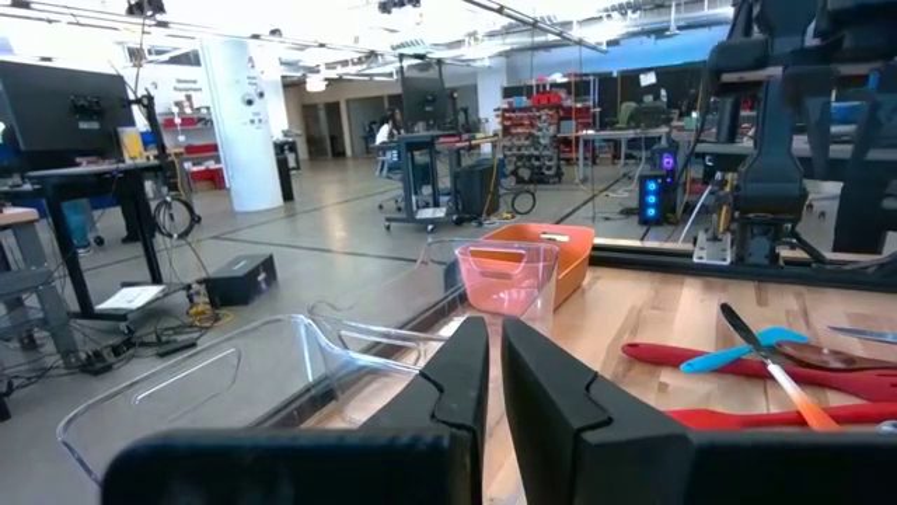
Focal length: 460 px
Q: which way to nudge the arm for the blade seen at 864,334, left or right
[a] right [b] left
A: a
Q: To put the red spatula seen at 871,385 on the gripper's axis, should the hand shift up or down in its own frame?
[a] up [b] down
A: b
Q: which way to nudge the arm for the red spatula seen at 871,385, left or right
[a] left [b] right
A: b
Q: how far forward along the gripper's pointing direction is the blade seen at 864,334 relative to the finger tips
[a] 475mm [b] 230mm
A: b
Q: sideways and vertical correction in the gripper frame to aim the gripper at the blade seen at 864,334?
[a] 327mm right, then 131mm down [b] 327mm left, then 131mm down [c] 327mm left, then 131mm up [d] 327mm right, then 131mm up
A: a
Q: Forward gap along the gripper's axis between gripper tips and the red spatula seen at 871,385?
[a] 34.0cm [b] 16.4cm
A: b
